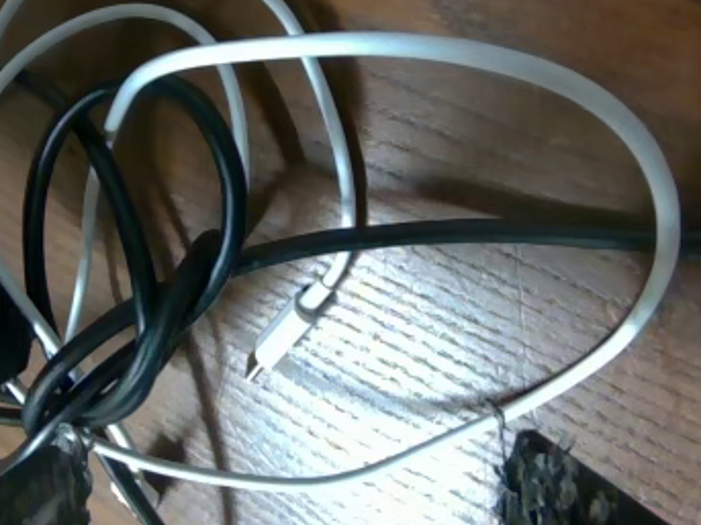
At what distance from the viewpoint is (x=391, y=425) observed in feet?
0.502

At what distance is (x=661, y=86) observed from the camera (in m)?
0.115

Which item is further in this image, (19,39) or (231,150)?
(19,39)

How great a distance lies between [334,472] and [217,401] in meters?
0.035

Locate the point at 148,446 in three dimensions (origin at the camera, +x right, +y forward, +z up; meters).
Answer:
(-0.058, 0.185, -0.053)

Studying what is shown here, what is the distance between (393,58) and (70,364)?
0.280 ft

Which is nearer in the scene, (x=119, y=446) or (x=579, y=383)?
(x=579, y=383)

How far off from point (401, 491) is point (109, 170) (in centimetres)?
9.8

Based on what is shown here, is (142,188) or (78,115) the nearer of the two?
(78,115)

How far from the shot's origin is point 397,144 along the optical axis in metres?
0.134

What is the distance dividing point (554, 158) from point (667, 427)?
0.180 ft

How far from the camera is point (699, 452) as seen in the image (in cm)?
13.0

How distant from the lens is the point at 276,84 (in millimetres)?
139

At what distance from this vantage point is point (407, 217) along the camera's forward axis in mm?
137

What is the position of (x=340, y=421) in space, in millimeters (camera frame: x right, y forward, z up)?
(-3, 158, -38)

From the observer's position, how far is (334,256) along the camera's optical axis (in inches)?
5.72

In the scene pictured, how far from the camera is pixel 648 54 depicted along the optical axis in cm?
11.4

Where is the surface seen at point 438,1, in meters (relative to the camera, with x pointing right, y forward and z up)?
(0.016, 0.123, 0.048)

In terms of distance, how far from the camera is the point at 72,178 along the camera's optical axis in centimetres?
16.7

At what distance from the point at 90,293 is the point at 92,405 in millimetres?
60

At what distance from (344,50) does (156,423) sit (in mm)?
116
